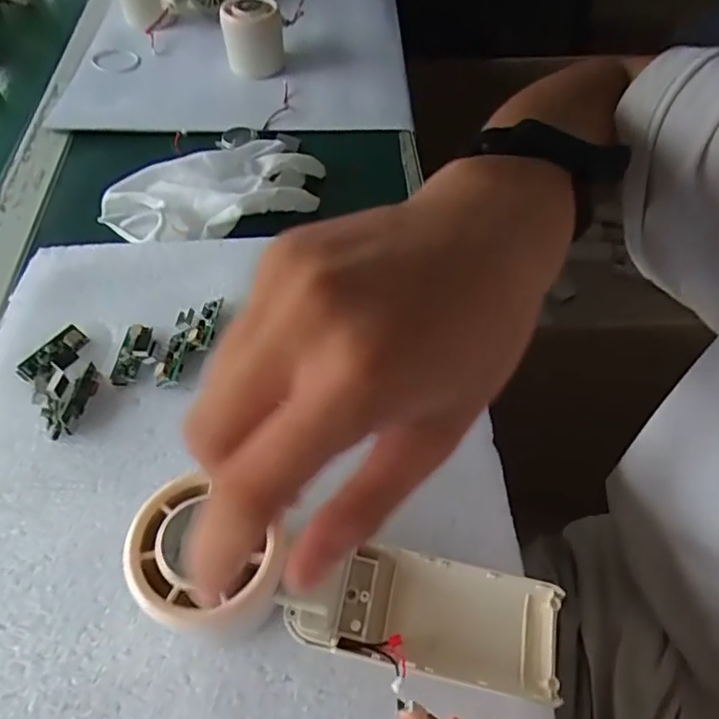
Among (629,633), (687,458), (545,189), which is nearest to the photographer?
(545,189)

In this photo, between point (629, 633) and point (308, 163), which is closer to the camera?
point (629, 633)

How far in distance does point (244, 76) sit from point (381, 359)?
51.1 cm

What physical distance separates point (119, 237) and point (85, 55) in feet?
0.93

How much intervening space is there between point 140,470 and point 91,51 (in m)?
0.51

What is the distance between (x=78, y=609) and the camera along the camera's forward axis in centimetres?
23.9

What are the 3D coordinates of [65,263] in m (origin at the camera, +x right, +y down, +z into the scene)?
(-0.193, -0.063, 0.372)

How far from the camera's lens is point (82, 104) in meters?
0.53

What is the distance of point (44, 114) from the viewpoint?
51.9cm

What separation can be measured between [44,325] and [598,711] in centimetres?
39.7

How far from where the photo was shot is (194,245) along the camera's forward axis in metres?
0.38

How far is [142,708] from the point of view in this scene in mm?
219

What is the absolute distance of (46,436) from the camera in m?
0.29

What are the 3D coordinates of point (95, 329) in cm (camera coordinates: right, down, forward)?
(-15.7, -1.8, 33.7)

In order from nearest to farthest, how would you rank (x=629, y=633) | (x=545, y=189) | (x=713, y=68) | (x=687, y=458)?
(x=545, y=189), (x=713, y=68), (x=687, y=458), (x=629, y=633)

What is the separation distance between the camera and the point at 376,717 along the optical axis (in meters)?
0.22

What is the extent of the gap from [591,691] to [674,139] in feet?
1.02

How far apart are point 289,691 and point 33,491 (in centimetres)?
15.3

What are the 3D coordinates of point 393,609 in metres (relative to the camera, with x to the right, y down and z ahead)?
(0.013, 0.098, 0.224)

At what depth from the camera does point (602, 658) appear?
1.134ft

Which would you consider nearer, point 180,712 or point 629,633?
point 180,712

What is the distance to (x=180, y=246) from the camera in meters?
0.39

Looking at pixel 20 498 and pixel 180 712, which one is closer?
pixel 180 712
